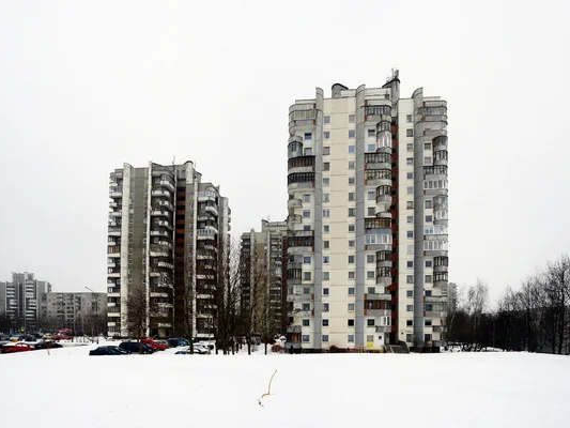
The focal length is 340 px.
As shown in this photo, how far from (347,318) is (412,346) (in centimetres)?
1116

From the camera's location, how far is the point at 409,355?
104ft

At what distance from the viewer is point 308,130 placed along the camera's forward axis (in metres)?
59.2

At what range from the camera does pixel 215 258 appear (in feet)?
135

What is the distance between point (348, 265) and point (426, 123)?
27.5 meters

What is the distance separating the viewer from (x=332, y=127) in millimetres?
59675

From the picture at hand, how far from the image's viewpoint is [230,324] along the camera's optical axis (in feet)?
142

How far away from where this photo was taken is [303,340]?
55.3 metres

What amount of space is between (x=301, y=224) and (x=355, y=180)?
1189 cm

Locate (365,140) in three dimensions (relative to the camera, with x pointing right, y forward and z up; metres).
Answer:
(13.44, 57.91, 12.30)

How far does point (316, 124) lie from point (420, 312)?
3551 centimetres

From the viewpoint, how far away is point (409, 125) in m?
60.8

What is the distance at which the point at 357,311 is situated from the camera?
181 feet

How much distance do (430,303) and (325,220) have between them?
21214mm

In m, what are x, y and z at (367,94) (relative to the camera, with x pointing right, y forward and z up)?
(14.79, 62.07, 21.46)

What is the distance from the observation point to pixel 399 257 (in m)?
58.2

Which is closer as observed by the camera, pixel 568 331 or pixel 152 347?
pixel 152 347

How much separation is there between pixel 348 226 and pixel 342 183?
7.34m

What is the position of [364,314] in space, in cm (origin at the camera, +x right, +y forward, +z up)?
(1249, 5451, -1579)
